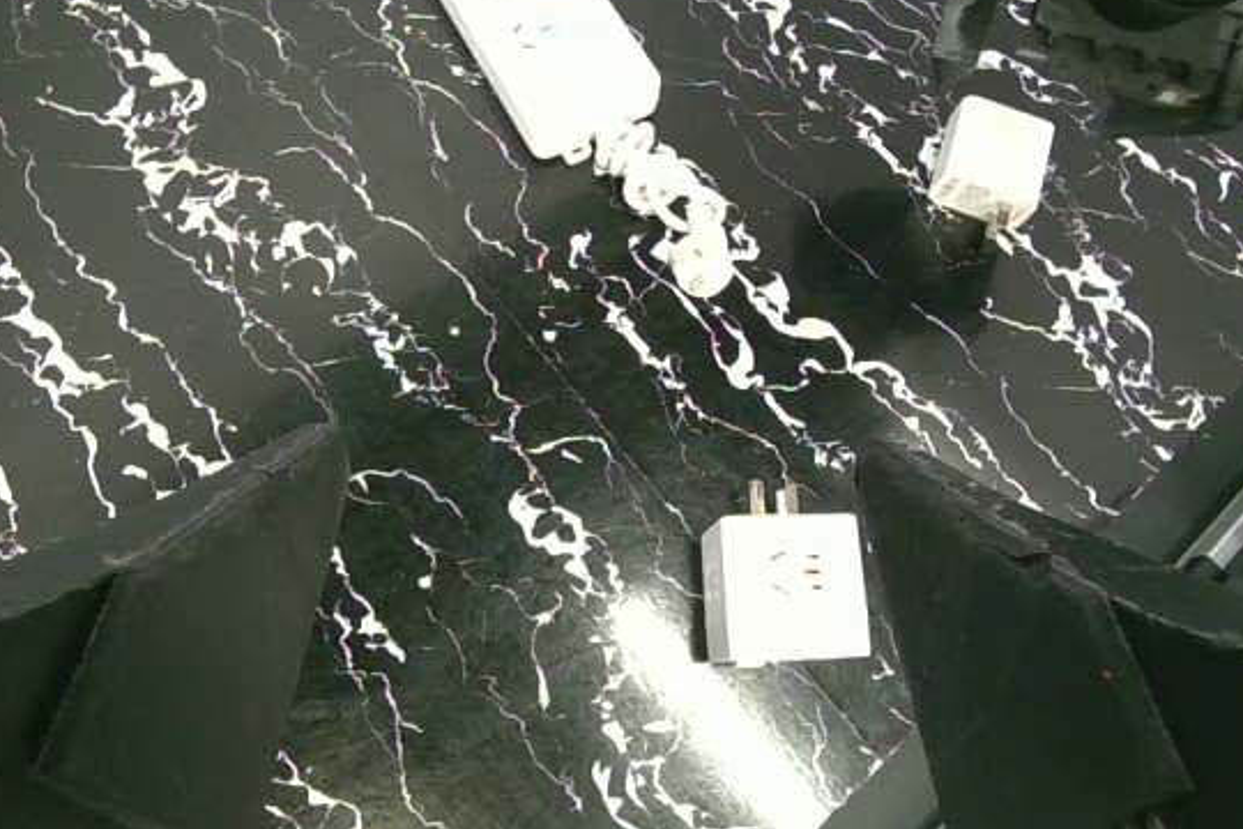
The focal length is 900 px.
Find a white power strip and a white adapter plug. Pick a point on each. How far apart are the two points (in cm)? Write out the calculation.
White power strip: pixel (572, 74), depth ~ 49.1 cm
White adapter plug: pixel (990, 166), depth ~ 48.6 cm
Difference across the image ~ 23.4 cm
Depth difference = 49.1 - 48.6 = 0.5 cm
Distance = sqrt(difference across the image**2 + depth difference**2) = sqrt(23.4**2 + 0.5**2) = 23.4 cm
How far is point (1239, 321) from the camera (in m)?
0.500
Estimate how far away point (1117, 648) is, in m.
0.076
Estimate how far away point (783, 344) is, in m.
0.475
